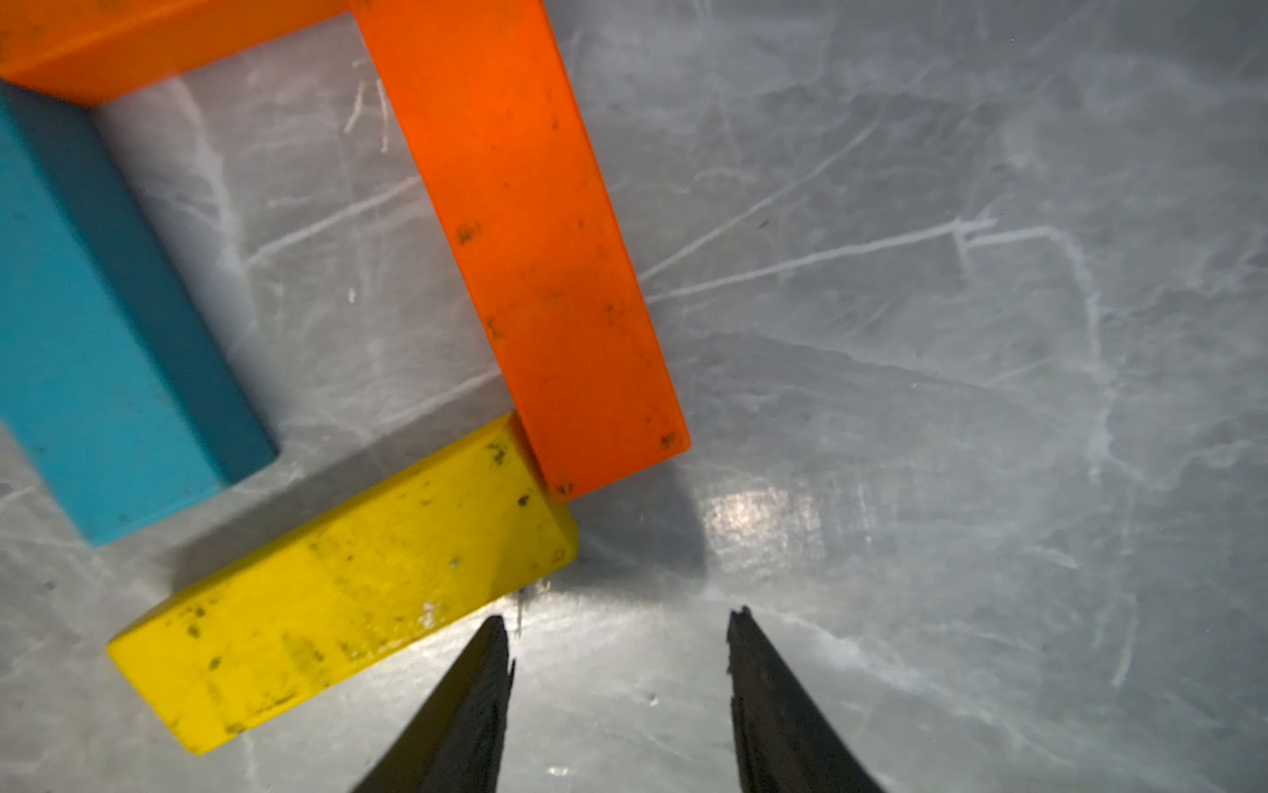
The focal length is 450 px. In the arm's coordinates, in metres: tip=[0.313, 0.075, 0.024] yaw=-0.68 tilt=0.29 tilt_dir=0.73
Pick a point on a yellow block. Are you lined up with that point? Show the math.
Yellow block: pixel (459, 530)
Where the gripper would land: (621, 598)
Gap right in the image ≈ -0.033 m
Gap up in the image ≈ 0.023 m
Image right, in the arm's axes = (cos(yaw), sin(yaw)) = (cos(-0.68), sin(-0.68)) = (0.778, -0.629)
Image up, in the arm's axes = (-sin(yaw), cos(yaw)) = (0.629, 0.778)
Move = gap right × image right + gap up × image up = -0.033 × (0.778, -0.629) + 0.023 × (0.629, 0.778) = (-0.011, 0.039) m
Goal = tip + move = (0.313, 0.075) + (-0.011, 0.039) = (0.302, 0.114) m
Distance to move = √((-0.011)² + 0.039²) = 0.041 m
Lined up (within 0.02 m)? 0.041 ≥ 0.02, so no
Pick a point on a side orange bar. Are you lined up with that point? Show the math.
Side orange bar: pixel (469, 64)
Where the gripper would land: (621, 598)
Gap right in the image ≈ -0.026 m
Gap up in the image ≈ 0.102 m
Image right, in the arm's axes = (cos(yaw), sin(yaw)) = (cos(-0.68), sin(-0.68)) = (0.778, -0.629)
Image up, in the arm's axes = (-sin(yaw), cos(yaw)) = (0.629, 0.778)
Move = gap right × image right + gap up × image up = -0.026 × (0.778, -0.629) + 0.102 × (0.629, 0.778) = (0.044, 0.096) m
Goal = tip + move = (0.313, 0.075) + (0.044, 0.096) = (0.357, 0.171) m
Distance to move = √(0.044² + 0.096²) = 0.106 m
Lined up (within 0.02 m)? 0.106 ≥ 0.02, so no
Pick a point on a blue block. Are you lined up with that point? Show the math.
Blue block: pixel (125, 411)
Where the gripper would land: (621, 598)
Gap right in the image ≈ -0.091 m
Gap up in the image ≈ 0.047 m
Image right, in the arm's axes = (cos(yaw), sin(yaw)) = (cos(-0.68), sin(-0.68)) = (0.778, -0.629)
Image up, in the arm's axes = (-sin(yaw), cos(yaw)) = (0.629, 0.778)
Move = gap right × image right + gap up × image up = -0.091 × (0.778, -0.629) + 0.047 × (0.629, 0.778) = (-0.041, 0.094) m
Goal = tip + move = (0.313, 0.075) + (-0.041, 0.094) = (0.272, 0.169) m
Distance to move = √((-0.041)² + 0.094²) = 0.103 m
Lined up (within 0.02 m)? 0.103 ≥ 0.02, so no
